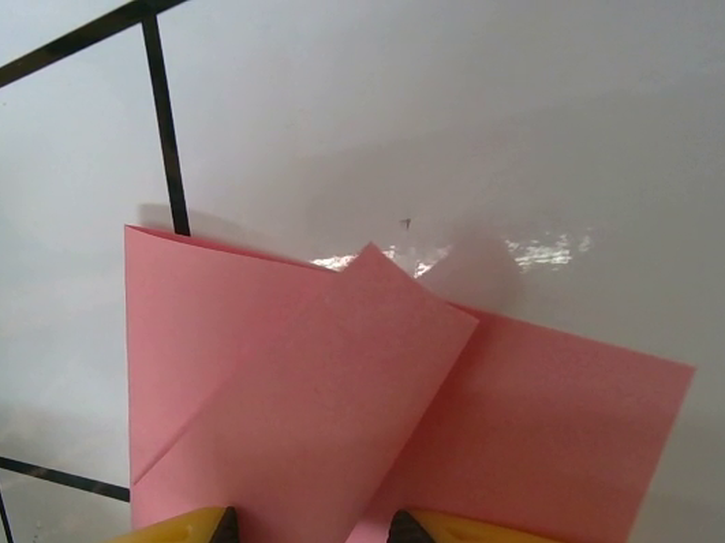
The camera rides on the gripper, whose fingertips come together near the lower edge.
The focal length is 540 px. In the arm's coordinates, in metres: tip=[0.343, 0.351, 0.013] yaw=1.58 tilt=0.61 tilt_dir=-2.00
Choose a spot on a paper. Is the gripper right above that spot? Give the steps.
Paper: pixel (286, 396)
Going straight down, the gripper lands at: (326, 528)
Gap right in the picture ~ -0.007 m
Gap up in the picture ~ 0.023 m
Picture right, in the arm's axes = (cos(yaw), sin(yaw)) = (cos(1.58), sin(1.58)) = (-0.009, 1.000)
Picture up, in the arm's axes = (-sin(yaw), cos(yaw)) = (-1.000, -0.009)
Move = gap right * picture right + gap up * picture up = -0.007 * (-0.009, 1.000) + 0.023 * (-1.000, -0.009) = (-0.023, -0.007) m
New position = tip + move = (0.343, 0.351) + (-0.023, -0.007) = (0.320, 0.344) m
Distance to move = sqrt((-0.023)**2 + (-0.007)**2) = 0.024 m
Lined up (within 0.02 m)? 0.024 >= 0.02, so no
